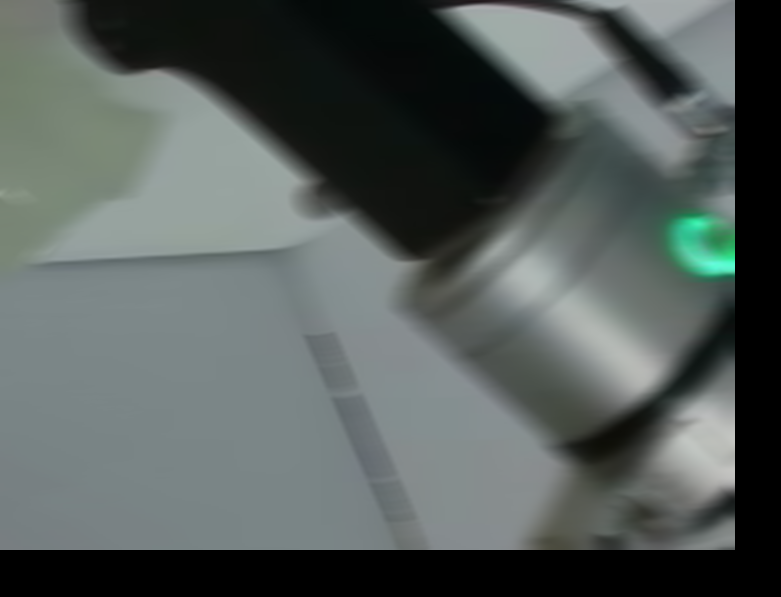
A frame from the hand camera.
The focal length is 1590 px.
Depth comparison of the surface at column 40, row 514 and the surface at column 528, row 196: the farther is the surface at column 40, row 514.
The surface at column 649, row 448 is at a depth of 309 mm.
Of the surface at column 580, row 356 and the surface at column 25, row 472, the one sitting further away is the surface at column 25, row 472.
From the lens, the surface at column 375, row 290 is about 989 mm away.
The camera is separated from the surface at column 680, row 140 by 911 mm.
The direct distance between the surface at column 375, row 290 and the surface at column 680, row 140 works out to 209 mm.
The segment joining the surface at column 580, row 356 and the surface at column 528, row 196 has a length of 33 mm.
